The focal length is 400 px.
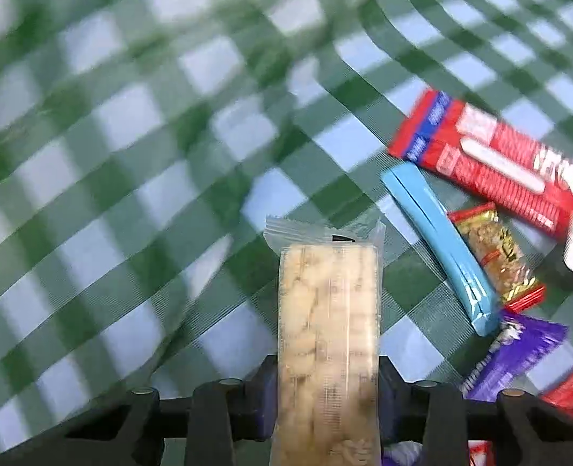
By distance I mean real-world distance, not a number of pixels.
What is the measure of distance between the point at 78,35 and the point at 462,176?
0.23 meters

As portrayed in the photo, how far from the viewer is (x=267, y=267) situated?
0.20 metres

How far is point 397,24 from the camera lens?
26.9 cm

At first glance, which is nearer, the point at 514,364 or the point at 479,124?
the point at 514,364

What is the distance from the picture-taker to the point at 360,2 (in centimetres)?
24.0

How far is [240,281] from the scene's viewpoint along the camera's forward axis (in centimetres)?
20.1

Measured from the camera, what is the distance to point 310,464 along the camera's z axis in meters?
0.12

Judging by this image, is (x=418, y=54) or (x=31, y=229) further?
(x=418, y=54)

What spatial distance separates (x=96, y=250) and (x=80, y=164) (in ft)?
0.17

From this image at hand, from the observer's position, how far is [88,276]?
0.672 feet

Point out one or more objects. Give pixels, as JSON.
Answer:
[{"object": "clear-wrapped beige puffed-rice bar", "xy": [326, 329]}]

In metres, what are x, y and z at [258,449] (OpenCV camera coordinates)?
(-0.015, 0.099, 0.165)

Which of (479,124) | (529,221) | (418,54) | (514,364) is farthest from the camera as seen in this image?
(418,54)

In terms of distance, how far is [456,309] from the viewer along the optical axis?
0.595 ft

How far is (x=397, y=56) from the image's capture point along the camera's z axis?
10.10 inches

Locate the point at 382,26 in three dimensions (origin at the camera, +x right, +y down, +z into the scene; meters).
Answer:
(0.067, -0.156, 0.266)

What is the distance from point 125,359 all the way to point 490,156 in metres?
0.23

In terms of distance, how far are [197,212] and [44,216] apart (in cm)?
9.6
